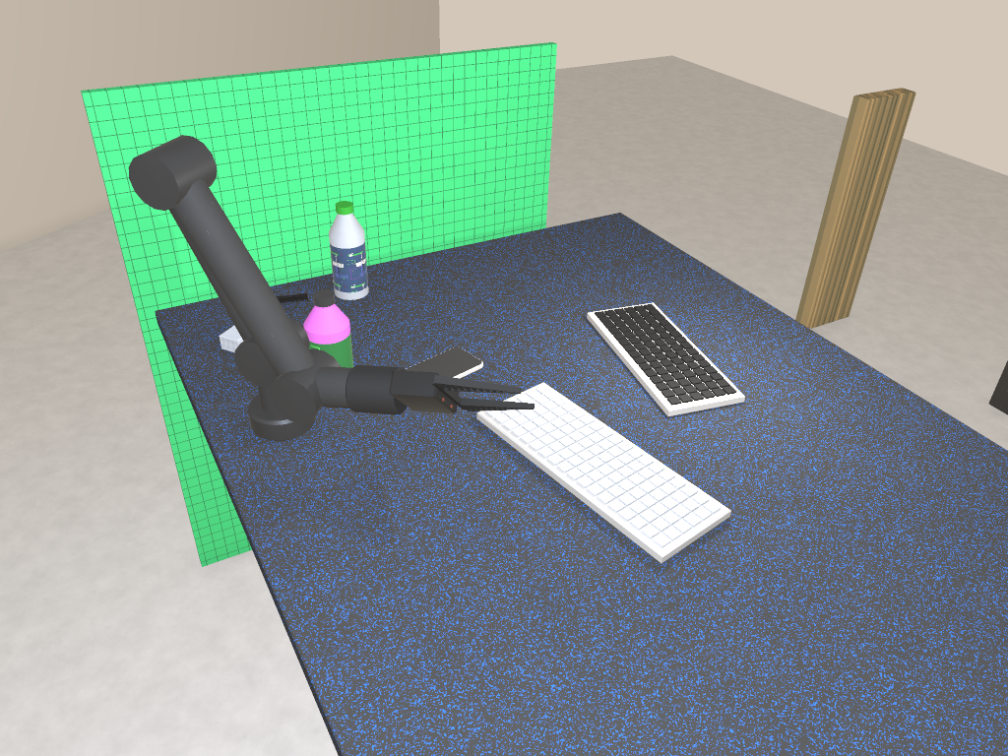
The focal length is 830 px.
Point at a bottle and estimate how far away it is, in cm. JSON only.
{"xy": [347, 254], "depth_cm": 144.6}
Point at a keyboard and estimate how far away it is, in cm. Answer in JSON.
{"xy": [664, 359], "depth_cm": 133.0}
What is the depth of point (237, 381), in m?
1.277
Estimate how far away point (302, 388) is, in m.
1.059
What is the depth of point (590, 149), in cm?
501.8
